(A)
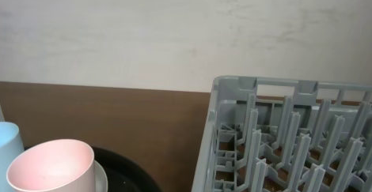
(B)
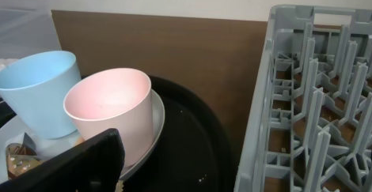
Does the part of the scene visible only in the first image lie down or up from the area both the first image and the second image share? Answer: Up.
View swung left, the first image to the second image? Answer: Yes.
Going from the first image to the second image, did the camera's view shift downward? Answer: Yes.
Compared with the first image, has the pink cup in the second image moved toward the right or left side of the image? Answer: Right.
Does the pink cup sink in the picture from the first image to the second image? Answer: No.
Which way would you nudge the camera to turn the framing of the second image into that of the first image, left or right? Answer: Right.
